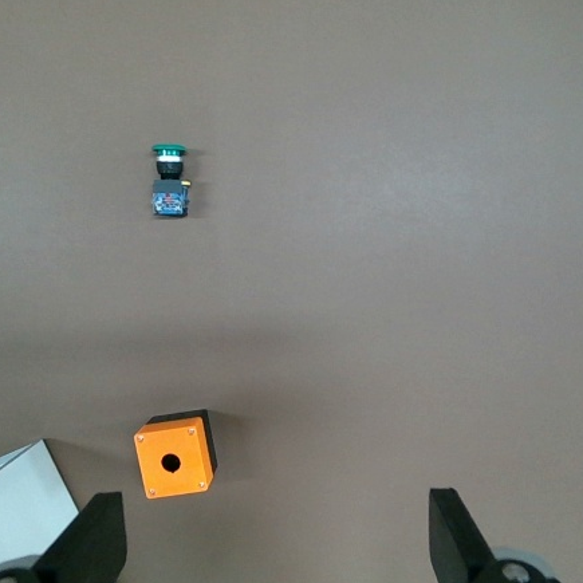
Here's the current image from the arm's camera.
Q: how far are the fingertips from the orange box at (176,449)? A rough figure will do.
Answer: Something like 448 millimetres.
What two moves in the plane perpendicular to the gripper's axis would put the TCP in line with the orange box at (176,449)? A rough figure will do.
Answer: Go 136 millimetres left and 143 millimetres down.
